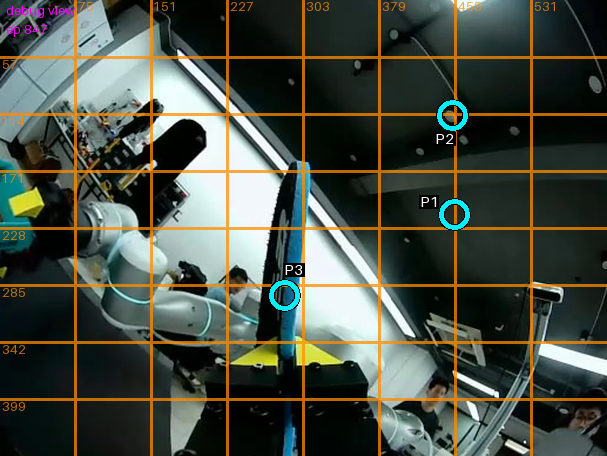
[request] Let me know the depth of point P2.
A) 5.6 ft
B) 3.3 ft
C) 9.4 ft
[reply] A
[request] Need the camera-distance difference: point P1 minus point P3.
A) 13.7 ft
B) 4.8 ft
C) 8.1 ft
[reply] C
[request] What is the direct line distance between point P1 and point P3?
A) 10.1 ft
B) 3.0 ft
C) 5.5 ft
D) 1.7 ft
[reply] A
